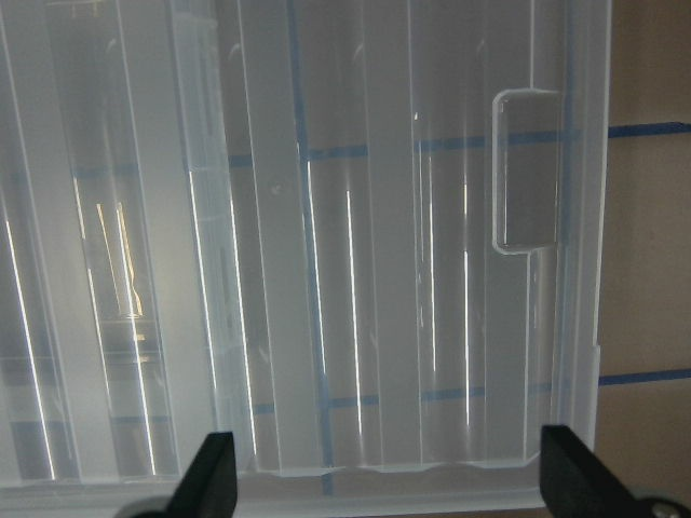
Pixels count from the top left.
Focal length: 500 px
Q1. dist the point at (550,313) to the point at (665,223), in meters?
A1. 0.133

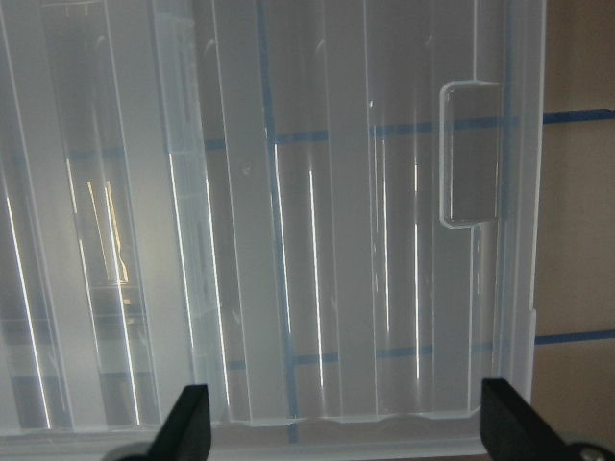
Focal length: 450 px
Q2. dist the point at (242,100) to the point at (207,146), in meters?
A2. 0.057

